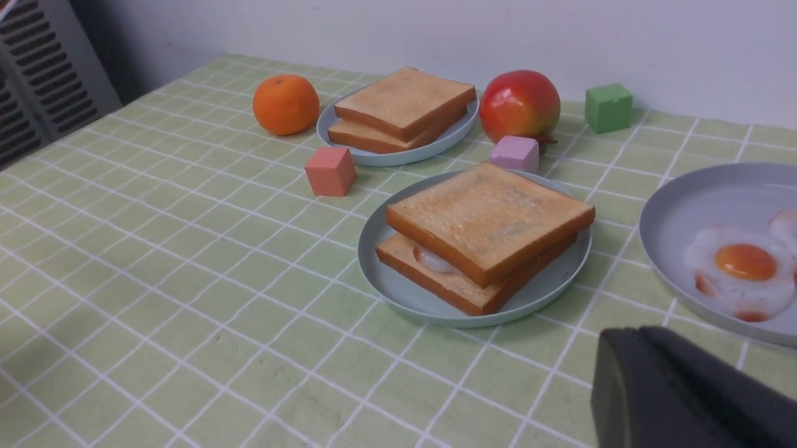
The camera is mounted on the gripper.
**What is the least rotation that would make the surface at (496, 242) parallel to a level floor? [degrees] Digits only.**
6

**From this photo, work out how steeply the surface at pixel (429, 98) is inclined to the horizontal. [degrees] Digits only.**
3

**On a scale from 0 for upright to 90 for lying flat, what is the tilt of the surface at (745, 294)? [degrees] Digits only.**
87

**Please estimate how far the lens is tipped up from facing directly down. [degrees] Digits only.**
54

